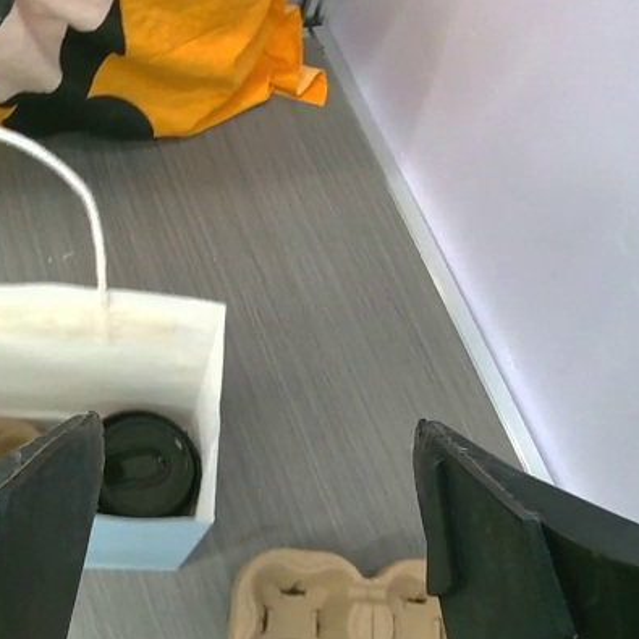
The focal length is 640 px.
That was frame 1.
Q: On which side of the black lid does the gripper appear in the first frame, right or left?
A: right
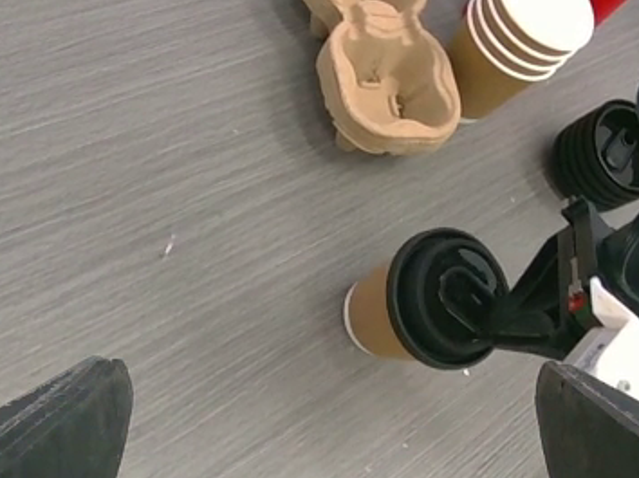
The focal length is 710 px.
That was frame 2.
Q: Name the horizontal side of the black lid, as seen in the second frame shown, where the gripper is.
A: left
